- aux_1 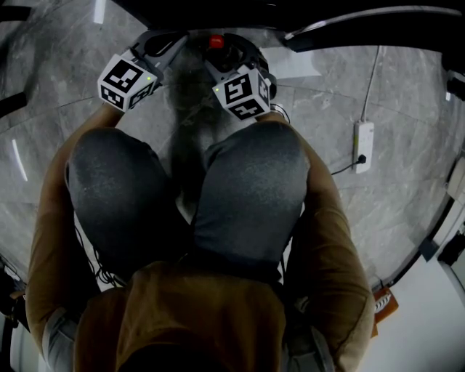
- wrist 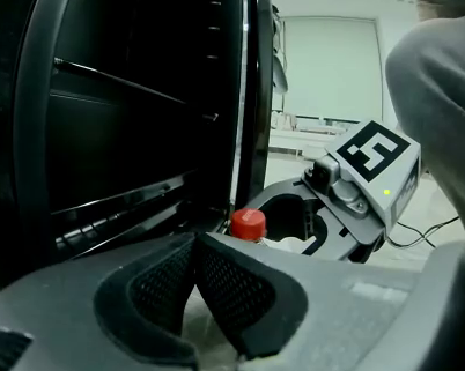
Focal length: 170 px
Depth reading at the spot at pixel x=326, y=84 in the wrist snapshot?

Looks like 2.71 m.

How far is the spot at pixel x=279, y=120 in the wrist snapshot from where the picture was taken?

Estimated at 2.99 m.

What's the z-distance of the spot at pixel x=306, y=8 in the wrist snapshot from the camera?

Somewhere near 2.11 m.

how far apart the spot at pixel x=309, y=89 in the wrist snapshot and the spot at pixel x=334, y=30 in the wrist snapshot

1.25 m or so.

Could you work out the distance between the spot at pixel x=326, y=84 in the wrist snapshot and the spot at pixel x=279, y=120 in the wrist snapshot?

Roughly 1.13 m.

